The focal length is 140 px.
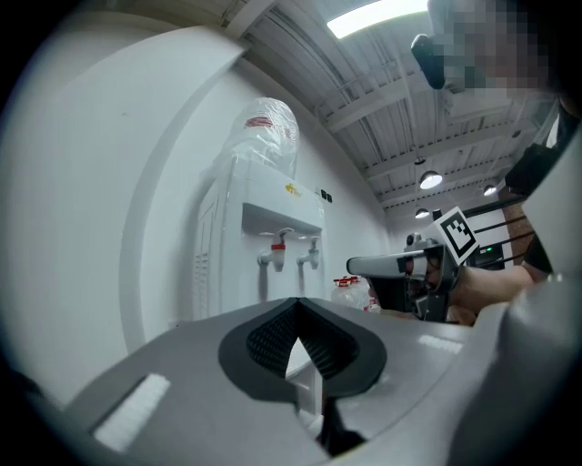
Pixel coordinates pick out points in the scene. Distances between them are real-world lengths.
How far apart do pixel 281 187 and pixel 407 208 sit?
6.55 metres

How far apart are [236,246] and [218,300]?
0.280ft

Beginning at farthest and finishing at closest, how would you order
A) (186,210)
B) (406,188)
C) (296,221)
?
1. (406,188)
2. (186,210)
3. (296,221)

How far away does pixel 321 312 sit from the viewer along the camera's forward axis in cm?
7.9

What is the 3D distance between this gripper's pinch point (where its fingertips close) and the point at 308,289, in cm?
25.3

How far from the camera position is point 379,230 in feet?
11.28

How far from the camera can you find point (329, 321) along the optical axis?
0.07m

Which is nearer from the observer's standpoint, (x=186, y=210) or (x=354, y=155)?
(x=186, y=210)

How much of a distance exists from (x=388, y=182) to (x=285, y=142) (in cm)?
482.4

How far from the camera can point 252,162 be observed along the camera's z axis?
0.25m

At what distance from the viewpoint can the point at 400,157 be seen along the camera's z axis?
262.8 centimetres

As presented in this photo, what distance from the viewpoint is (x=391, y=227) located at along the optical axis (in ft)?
16.88

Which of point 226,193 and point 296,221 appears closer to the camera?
point 226,193

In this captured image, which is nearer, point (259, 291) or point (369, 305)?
point (259, 291)

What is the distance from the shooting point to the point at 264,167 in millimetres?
268

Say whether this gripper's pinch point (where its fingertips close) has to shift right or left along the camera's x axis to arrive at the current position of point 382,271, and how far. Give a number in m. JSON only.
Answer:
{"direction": "right", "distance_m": 0.108}

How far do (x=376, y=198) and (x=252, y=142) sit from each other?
4.73 meters

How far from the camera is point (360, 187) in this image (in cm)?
274.8

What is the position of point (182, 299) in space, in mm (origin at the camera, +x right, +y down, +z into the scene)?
(-435, 265, 414)

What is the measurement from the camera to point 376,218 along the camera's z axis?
3.44 meters

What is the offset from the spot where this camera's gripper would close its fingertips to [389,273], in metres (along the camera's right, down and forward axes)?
(0.116, 0.000, 0.043)

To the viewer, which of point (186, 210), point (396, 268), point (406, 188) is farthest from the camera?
point (406, 188)

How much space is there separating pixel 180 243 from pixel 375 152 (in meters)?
3.78

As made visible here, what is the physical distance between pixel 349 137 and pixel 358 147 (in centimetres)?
39.4

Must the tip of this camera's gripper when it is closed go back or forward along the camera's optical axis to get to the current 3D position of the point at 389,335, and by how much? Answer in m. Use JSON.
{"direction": "back", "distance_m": 0.061}

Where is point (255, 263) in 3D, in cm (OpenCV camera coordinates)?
(-7.2, 5.9, 25.1)

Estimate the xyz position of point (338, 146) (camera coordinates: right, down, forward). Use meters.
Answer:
(0.814, -1.571, 2.183)
